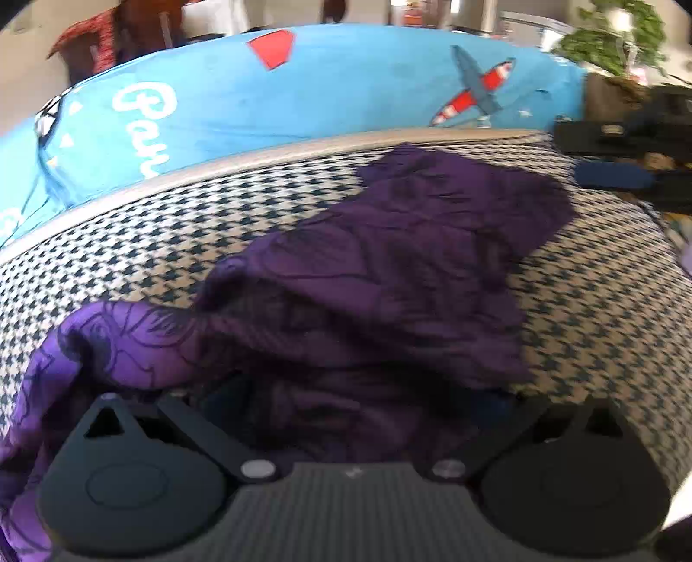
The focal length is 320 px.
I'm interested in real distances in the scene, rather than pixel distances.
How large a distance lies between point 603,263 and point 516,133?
0.998 ft

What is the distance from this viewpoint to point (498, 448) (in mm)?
64

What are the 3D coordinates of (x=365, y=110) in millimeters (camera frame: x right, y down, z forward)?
(16, -252, 382)

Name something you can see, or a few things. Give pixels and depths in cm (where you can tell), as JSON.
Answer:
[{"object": "bright blue bedsheet", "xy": [302, 95], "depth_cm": 34.7}, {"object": "green plant", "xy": [613, 39]}, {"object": "pale beige strip", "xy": [259, 162], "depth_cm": 35.5}, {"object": "purple garment", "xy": [389, 268]}]

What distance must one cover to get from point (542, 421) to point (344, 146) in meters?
0.385

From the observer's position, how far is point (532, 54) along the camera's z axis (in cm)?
38.2

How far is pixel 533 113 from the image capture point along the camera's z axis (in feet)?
1.457

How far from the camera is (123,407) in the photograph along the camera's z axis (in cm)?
7.3

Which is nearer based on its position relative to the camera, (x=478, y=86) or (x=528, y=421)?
(x=528, y=421)

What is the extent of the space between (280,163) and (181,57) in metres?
0.204

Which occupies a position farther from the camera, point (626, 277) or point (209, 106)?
point (209, 106)

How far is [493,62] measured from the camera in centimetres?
37.9

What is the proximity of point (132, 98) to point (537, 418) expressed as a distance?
47.2 centimetres

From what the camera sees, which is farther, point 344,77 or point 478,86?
point 478,86

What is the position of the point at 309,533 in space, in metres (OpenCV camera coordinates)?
(-0.007, 0.038, 0.042)

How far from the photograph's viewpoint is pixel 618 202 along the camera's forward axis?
344 millimetres

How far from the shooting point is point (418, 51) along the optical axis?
351mm

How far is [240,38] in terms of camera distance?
290mm
